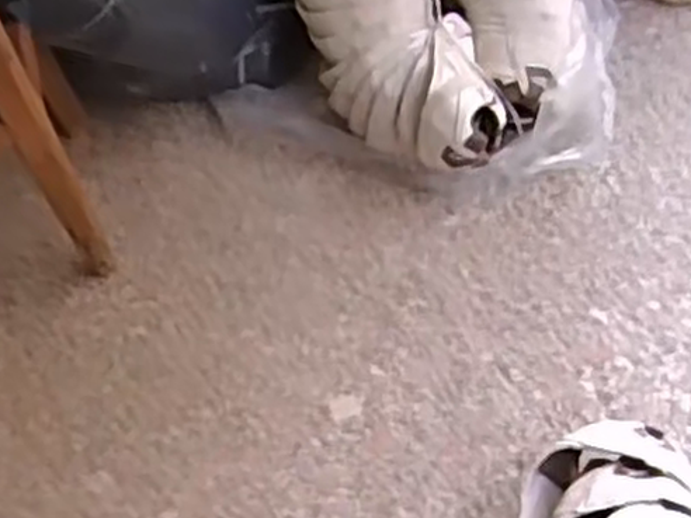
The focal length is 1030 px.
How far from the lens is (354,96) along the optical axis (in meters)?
1.239

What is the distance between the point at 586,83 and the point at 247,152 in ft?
1.438

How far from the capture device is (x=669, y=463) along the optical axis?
85.9 centimetres

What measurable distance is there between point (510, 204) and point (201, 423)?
432 mm

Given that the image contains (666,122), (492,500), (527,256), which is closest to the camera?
(492,500)

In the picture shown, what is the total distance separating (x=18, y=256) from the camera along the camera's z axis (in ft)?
4.175

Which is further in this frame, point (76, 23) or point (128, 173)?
point (128, 173)

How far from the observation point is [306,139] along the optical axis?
4.375ft

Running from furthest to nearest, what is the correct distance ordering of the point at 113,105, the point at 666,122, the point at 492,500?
the point at 113,105
the point at 666,122
the point at 492,500

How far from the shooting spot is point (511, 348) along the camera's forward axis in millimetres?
1063

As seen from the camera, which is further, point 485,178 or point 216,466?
point 485,178

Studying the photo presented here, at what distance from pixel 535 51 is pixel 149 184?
51.1 centimetres

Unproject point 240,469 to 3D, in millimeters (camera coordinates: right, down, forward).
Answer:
(-102, 207, 1021)

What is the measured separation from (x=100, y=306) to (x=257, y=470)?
11.84 inches

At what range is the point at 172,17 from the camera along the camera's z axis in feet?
4.121

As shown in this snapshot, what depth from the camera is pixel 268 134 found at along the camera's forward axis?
1352mm

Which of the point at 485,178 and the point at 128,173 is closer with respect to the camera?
the point at 485,178

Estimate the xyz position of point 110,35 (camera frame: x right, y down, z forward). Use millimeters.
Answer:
(-269, -256, 1203)

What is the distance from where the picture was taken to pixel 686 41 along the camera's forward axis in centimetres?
136.4

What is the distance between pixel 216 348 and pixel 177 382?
0.181 ft

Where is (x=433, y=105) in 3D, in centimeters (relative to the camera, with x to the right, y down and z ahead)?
(10.0, -17.4, 115.9)

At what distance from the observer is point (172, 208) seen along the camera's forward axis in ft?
4.219

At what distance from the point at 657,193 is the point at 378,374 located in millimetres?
404
